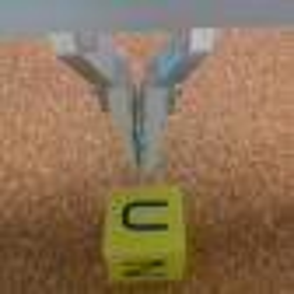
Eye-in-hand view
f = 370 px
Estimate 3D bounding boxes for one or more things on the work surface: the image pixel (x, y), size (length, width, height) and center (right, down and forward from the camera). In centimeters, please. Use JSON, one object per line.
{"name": "yellow letter cube", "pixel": [145, 236], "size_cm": [3.5, 3.1, 4.3], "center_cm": [-0.1, 4.3, 17.6]}

